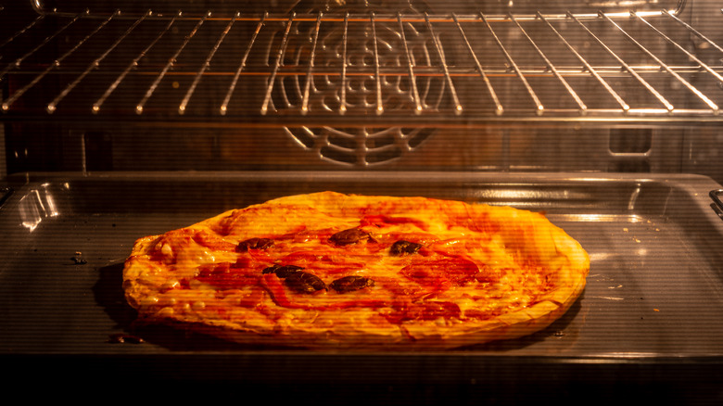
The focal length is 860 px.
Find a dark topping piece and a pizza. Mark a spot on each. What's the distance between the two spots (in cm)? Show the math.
Dark topping piece: pixel (351, 284), depth ≈ 49.9 cm
Pizza: pixel (357, 273), depth ≈ 51.8 cm
Offset across the image ≈ 0.5 cm
Depth offset = 51.8 - 49.9 = 1.9 cm
Total distance = √(offset across the image² + depth offset²) = √(0.5² + 1.9²) = 2.0 cm
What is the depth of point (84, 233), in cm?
59.6
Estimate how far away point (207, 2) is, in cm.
58.9
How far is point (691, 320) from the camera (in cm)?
49.9
